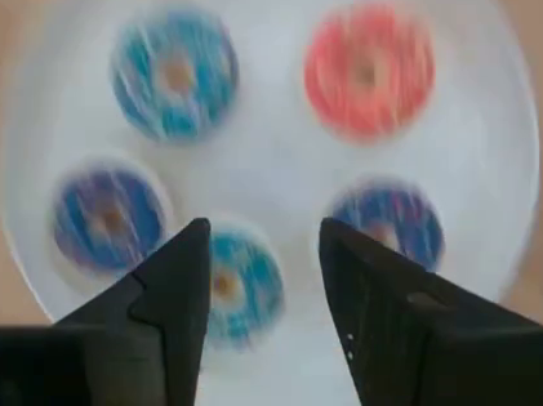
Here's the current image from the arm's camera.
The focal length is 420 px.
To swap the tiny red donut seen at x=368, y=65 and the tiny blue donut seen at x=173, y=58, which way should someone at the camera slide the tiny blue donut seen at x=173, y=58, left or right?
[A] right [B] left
A
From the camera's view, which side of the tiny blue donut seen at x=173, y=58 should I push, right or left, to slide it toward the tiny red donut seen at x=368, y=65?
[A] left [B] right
A
